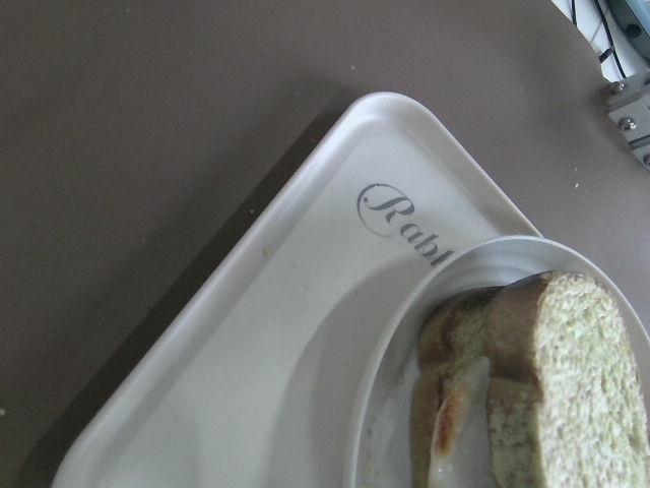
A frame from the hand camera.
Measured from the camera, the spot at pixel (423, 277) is 21.7cm away.
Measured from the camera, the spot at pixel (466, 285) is 21.5cm away.
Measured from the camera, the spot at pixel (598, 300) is 20.3cm away.
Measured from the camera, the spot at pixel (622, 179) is 31.8cm away.
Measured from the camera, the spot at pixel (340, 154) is 20.5cm away.
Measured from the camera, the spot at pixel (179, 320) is 15.3cm away.
